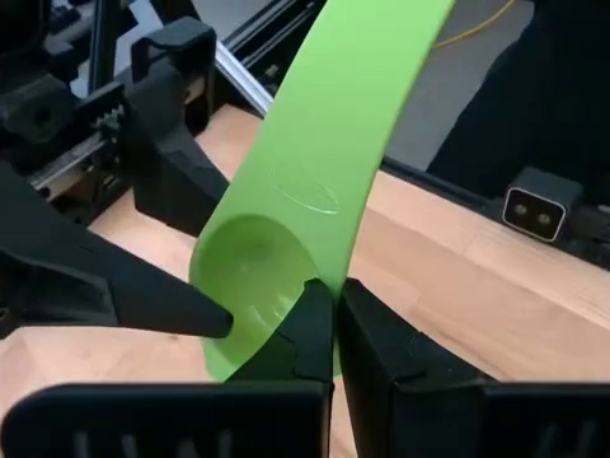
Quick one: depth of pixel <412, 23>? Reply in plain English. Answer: Its depth is about 10.5cm.
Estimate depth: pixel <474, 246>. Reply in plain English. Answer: It's 36.0cm away.
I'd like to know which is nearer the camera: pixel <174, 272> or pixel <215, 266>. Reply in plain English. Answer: Pixel <215, 266> is the nearer one.
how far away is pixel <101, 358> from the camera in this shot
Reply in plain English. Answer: The camera is 39.5cm from pixel <101, 358>.
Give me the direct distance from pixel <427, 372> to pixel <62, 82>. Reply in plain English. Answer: ~16.2cm
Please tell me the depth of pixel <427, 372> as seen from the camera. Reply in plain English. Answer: 6.1cm or so.
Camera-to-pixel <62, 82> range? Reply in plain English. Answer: 15.3cm, roughly.
